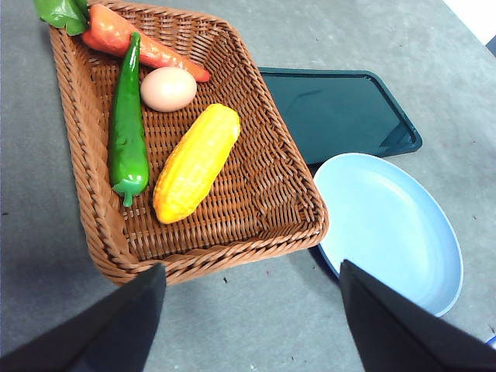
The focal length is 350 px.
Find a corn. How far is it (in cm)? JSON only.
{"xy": [190, 172], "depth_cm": 29.8}
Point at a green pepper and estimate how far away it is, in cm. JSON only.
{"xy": [128, 159], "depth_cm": 29.4}
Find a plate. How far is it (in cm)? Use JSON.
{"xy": [390, 228], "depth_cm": 43.2}
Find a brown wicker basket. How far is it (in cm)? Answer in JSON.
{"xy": [262, 211], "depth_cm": 35.4}
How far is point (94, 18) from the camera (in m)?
0.33
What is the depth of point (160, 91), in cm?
34.9
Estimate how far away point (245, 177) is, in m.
0.38
